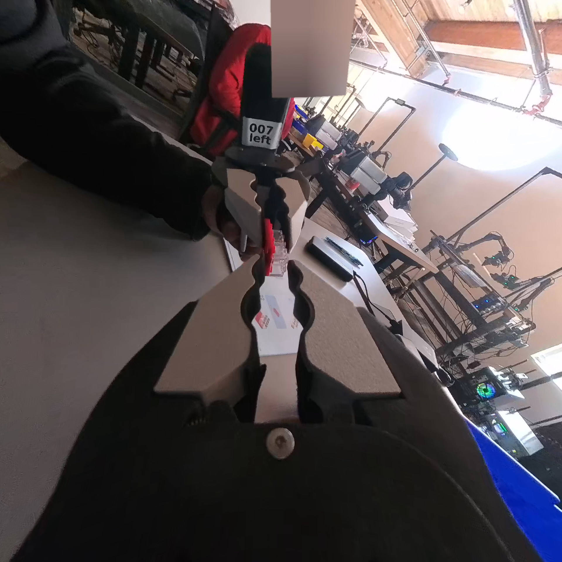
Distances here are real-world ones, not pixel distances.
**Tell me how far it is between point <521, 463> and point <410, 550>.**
2.67 meters.

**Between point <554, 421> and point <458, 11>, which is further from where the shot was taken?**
Point <458, 11>.

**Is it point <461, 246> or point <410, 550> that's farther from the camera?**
Point <461, 246>.

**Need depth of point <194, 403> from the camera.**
0.06 meters.

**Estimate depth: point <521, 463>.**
1.68 meters.

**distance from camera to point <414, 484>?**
0.05 meters.

